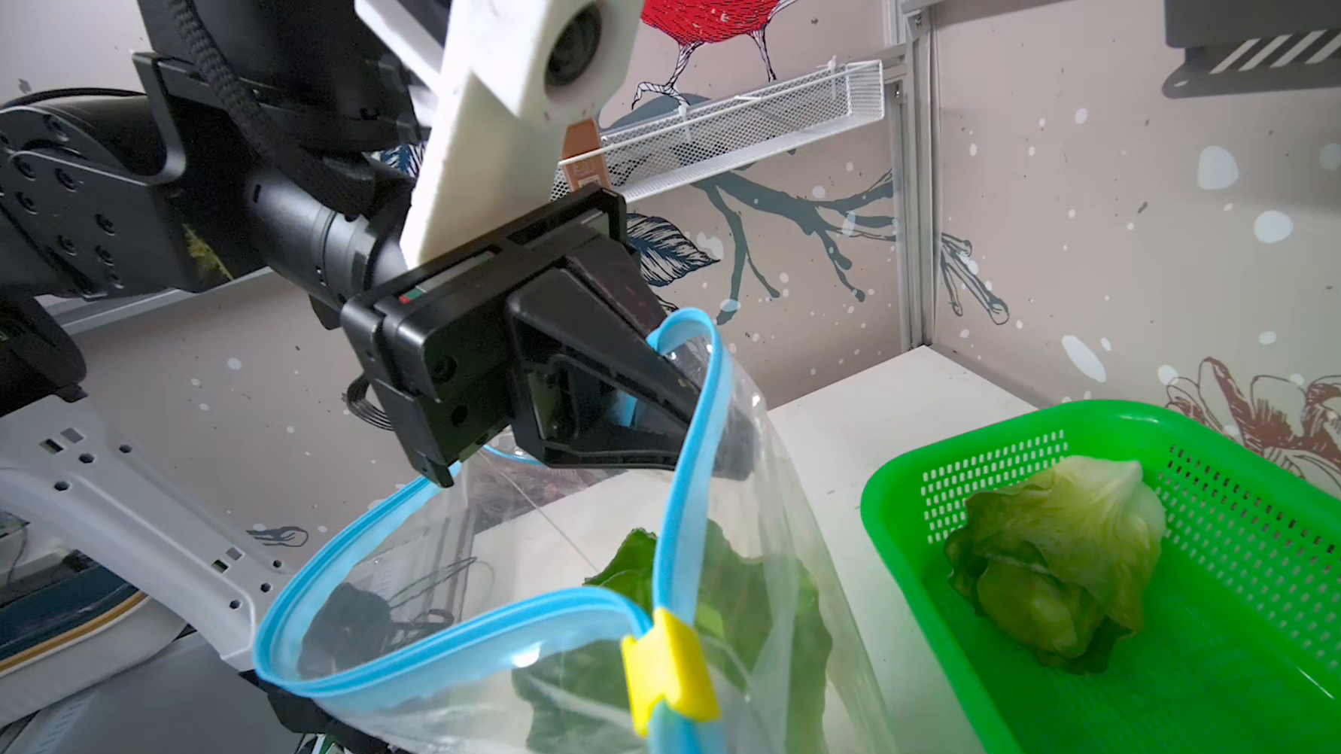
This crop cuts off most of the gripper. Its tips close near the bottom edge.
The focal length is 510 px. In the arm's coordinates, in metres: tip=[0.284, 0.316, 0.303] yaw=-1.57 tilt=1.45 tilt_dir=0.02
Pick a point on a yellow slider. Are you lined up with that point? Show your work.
Yellow slider: at (670, 681)
Where the gripper would land, going straight down: (727, 735)
Gap right in the image ~ -0.003 m
Gap up in the image ~ -0.008 m (measured parallel to the ground, though from here the point appears above the landing spot)
Image right, in the arm's axes = (cos(yaw), sin(yaw)) = (cos(-1.57), sin(-1.57)) = (0.001, -1.000)
Image up, in the arm's axes = (-sin(yaw), cos(yaw)) = (1.000, 0.001)
Move = gap right * image right + gap up * image up = -0.003 * (0.001, -1.000) + (-0.008) * (1.000, 0.001) = (-0.008, 0.003) m
Target = tip + move = (0.284, 0.316) + (-0.008, 0.003) = (0.276, 0.319) m
Length of the move = sqrt((-0.008)**2 + 0.003**2) = 0.009 m
Lined up (within 0.02 m)? 0.009 < 0.02, so yes
